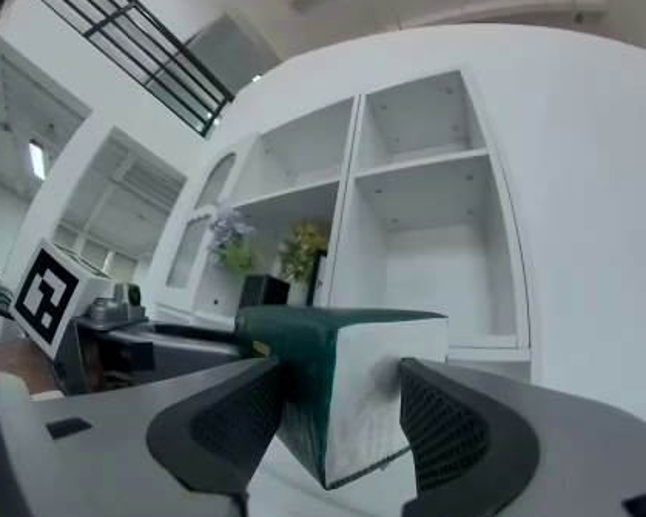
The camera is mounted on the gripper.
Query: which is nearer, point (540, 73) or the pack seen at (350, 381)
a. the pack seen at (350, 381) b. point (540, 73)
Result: a.
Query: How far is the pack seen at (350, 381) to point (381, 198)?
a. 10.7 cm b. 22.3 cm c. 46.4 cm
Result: c.
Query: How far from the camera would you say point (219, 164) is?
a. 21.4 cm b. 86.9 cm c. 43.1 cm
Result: b.
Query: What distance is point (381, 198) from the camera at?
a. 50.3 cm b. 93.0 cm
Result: a.
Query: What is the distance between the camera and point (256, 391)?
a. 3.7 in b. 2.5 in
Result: a.
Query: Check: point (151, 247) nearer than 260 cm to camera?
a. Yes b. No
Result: b.
